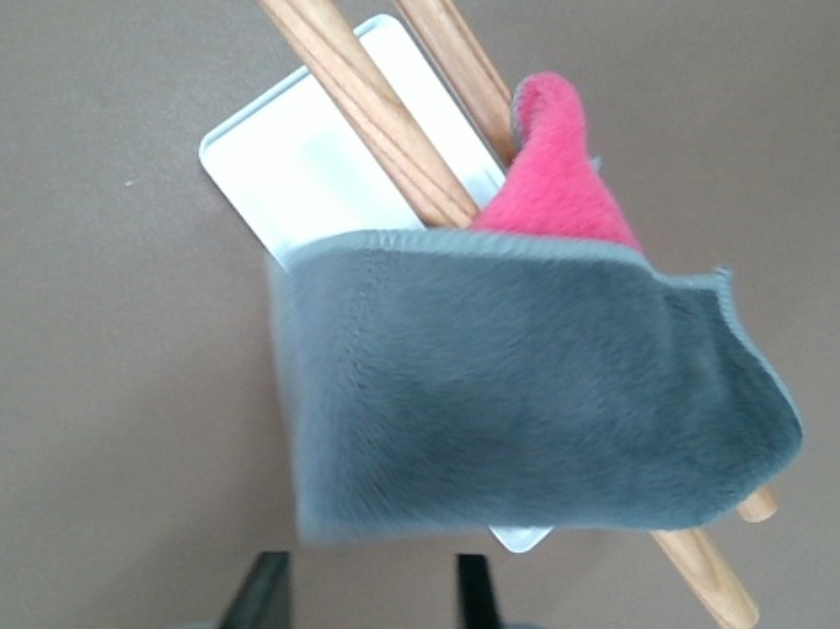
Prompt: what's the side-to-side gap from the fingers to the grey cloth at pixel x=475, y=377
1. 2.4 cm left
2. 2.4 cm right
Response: 2

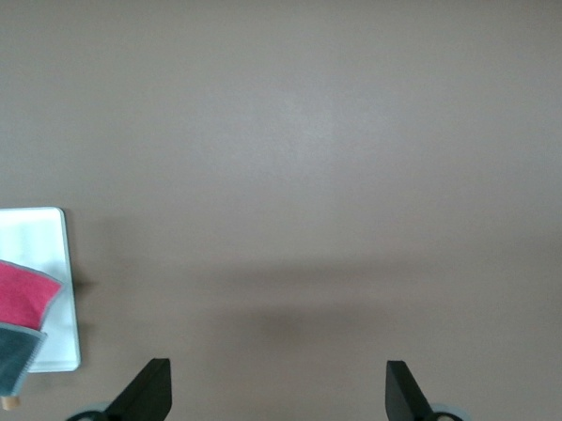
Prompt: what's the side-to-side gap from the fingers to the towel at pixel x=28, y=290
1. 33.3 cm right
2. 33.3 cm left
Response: 2

